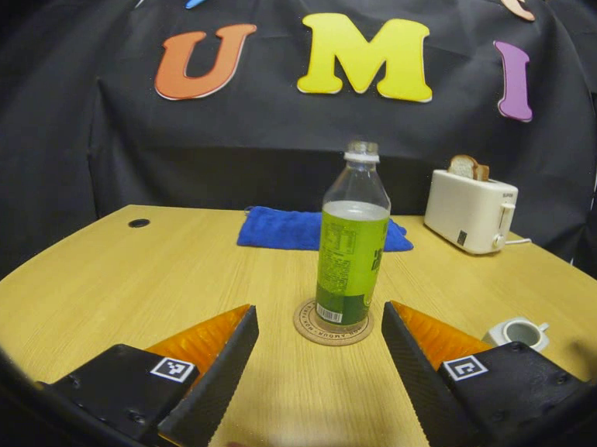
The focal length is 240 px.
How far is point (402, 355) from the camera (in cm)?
9.7
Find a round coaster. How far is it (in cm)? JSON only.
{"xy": [313, 331], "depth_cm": 21.9}
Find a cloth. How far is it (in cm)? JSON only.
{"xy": [275, 228], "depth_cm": 47.4}
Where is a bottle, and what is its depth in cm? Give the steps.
Position in the image: (354, 201)
Endpoints: (321, 232), (384, 239)
Span in the image = sqrt((384 - 321)**2 + (239 - 232)**2) = 63 px
Actual span ~ 5.2 cm
Depth = focal length * actual span / span in the image = 240 * 5.2 / 63 = 19.8 cm
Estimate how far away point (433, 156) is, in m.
0.549
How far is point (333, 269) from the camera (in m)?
0.200
